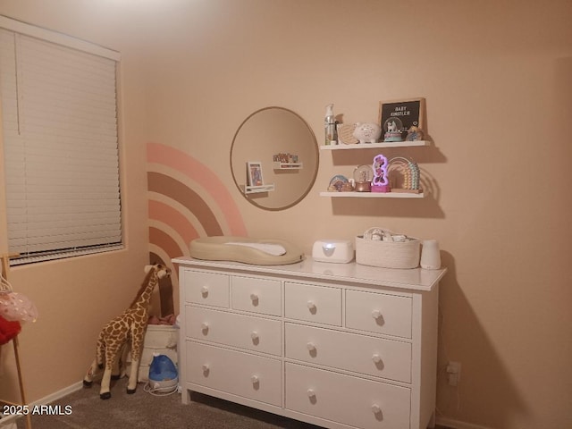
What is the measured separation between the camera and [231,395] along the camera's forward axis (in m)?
2.57

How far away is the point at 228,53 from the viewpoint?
9.89 ft

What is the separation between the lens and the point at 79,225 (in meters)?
2.95

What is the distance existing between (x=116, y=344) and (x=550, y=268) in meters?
2.47

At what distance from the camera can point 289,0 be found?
2.77 m

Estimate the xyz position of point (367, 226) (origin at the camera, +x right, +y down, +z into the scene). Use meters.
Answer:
(0.46, 0.07, 2.63)

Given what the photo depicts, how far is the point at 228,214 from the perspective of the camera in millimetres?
3088

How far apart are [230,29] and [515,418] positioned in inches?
109

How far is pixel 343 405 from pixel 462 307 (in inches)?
31.5

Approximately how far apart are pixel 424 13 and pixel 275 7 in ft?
2.99

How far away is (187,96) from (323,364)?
78.4 inches

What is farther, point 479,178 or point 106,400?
point 106,400

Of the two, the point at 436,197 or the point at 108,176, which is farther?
the point at 108,176

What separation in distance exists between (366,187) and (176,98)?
5.12 feet

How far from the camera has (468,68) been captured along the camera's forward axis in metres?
2.32

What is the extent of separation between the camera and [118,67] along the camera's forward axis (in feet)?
10.3

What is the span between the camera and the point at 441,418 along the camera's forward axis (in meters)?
2.50

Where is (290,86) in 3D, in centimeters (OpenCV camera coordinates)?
(2, -78, 281)

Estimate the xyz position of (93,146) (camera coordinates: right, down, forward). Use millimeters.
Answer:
(-1252, -444, 3020)

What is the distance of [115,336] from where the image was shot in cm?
288
